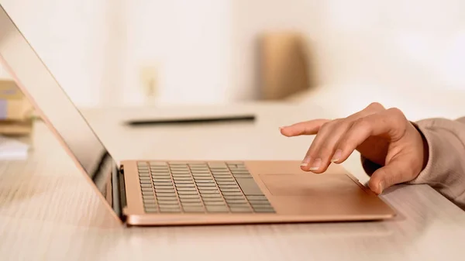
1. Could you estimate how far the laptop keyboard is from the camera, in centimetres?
76.2 centimeters
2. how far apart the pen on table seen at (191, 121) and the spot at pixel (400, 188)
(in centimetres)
41.6 centimeters
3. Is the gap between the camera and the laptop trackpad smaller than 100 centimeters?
yes
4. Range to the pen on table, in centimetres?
117.9 centimeters
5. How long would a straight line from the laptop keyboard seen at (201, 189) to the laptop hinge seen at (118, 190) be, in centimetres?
6.5 centimeters
